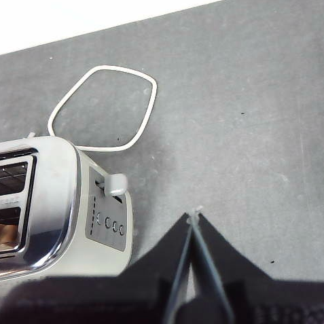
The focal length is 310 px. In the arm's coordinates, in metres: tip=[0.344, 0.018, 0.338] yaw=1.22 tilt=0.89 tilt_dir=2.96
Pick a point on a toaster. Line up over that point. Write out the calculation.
Toaster: pixel (50, 209)
Where the gripper would land: (243, 292)
Gap right in the picture ≈ -0.176 m
Gap up in the picture ≈ 0.061 m
Picture right, in the arm's axes = (cos(yaw), sin(yaw)) = (cos(1.22), sin(1.22)) = (0.344, 0.939)
Picture up, in the arm's axes = (-sin(yaw), cos(yaw)) = (-0.939, 0.344)
Move = gap right * picture right + gap up * picture up = -0.176 * (0.344, 0.939) + 0.061 * (-0.939, 0.344) = (-0.118, -0.144) m
New position = tip + move = (0.344, 0.018) + (-0.118, -0.144) = (0.226, -0.126) m
Length of the move = sqrt((-0.118)^2 + (-0.144)^2) = 0.186 m
Already lined up (within 0.02 m)? 0.186 >= 0.02, so no
